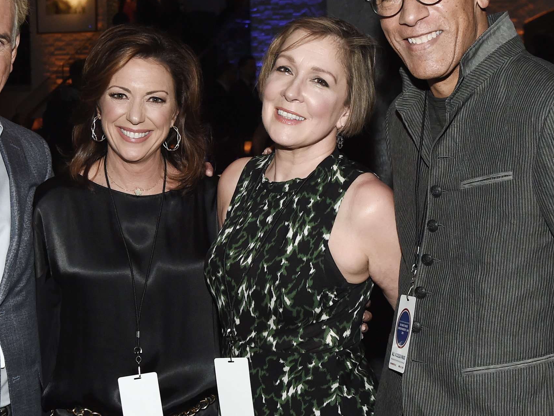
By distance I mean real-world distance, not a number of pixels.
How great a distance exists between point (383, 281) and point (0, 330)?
96 centimetres

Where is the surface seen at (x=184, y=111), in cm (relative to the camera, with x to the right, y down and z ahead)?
(-29, -30, 235)

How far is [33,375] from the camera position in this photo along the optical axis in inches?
75.5

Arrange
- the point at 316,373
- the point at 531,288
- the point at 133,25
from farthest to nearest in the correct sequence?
the point at 133,25 > the point at 316,373 > the point at 531,288

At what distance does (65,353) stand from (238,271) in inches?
20.8

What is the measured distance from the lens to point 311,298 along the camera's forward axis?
1931mm

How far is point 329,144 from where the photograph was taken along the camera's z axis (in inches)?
84.9

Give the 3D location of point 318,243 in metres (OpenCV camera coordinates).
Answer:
(0.10, 0.09, 1.95)

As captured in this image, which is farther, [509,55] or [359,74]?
[359,74]

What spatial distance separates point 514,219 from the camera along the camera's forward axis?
1537 millimetres

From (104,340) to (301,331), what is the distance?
21.3 inches

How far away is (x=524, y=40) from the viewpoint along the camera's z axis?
1175cm

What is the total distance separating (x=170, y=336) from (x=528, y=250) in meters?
1.00

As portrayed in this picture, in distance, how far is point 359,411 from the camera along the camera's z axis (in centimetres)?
193

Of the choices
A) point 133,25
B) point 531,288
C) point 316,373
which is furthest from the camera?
point 133,25

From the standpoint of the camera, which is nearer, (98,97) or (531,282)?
(531,282)

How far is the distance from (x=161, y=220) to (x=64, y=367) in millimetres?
494

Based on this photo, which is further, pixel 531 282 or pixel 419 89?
pixel 419 89

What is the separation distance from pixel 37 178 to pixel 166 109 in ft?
1.41

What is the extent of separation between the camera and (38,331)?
203 centimetres

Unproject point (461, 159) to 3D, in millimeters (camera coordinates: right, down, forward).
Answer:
(386, -102, 1645)

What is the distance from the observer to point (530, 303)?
1.54 m

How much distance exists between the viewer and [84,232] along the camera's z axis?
2113mm
